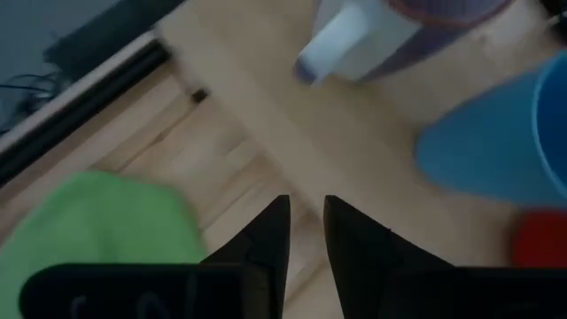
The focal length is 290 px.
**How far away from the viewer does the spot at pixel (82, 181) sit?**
It's 0.297 m away.

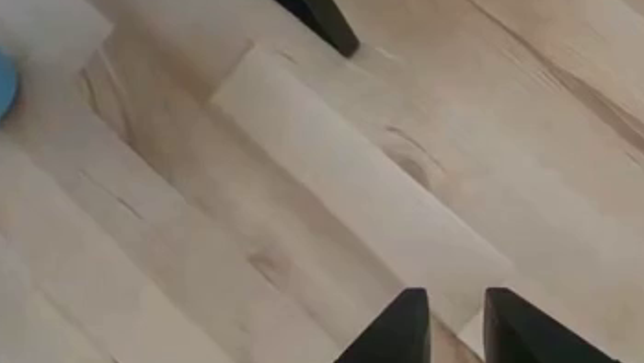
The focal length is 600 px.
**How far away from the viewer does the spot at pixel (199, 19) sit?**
It's 0.366 m away.

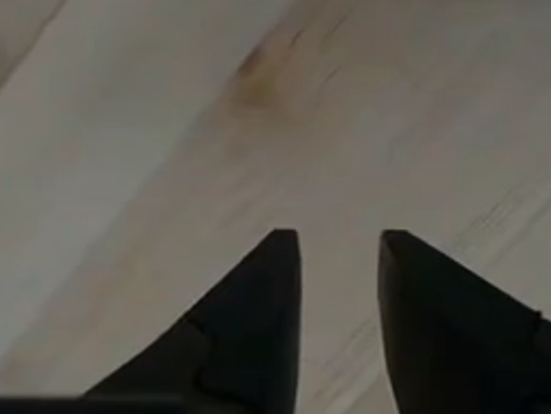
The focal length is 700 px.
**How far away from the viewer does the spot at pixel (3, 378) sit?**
It's 0.216 m away.

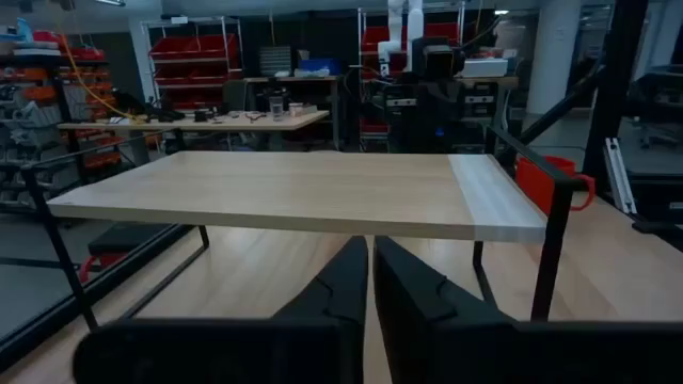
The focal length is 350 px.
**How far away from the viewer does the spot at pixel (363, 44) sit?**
It's 3.333 m away.

